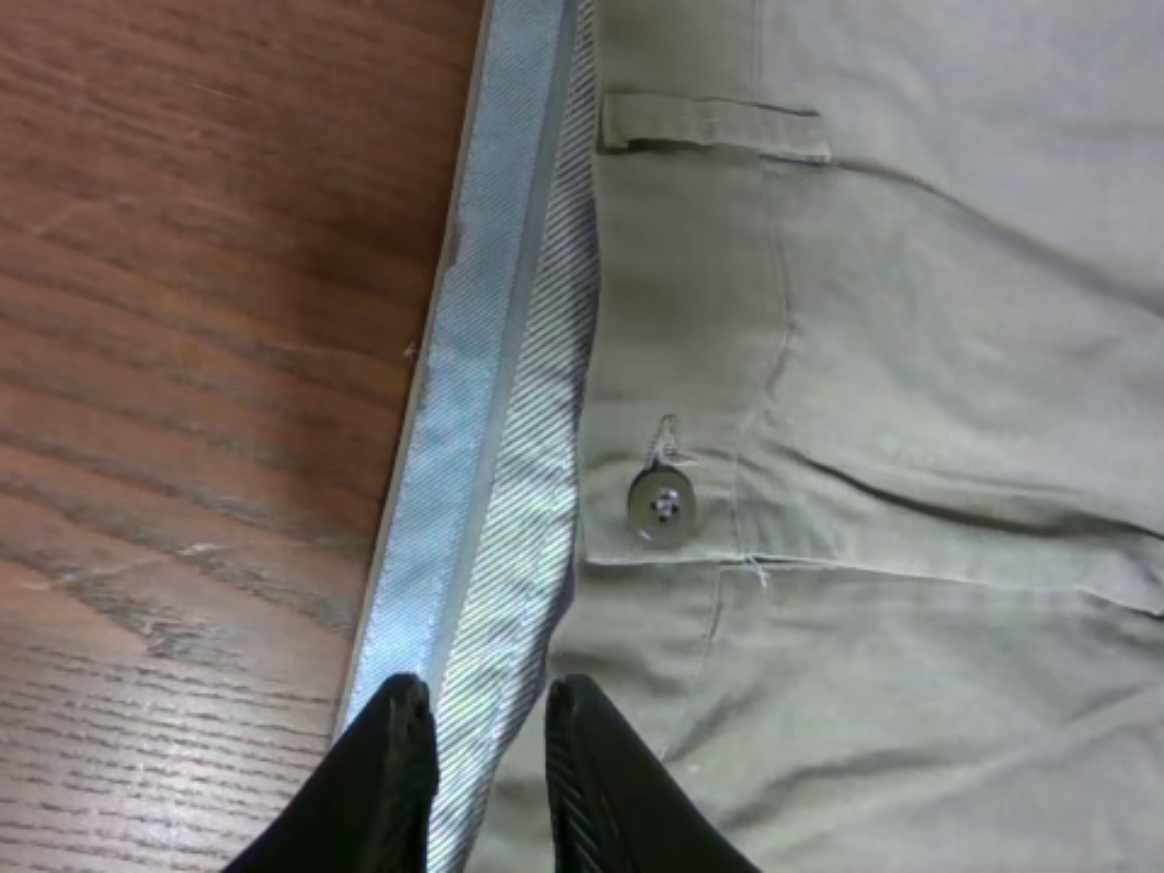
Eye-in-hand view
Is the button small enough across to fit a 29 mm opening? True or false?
true

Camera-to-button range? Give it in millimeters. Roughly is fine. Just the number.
177

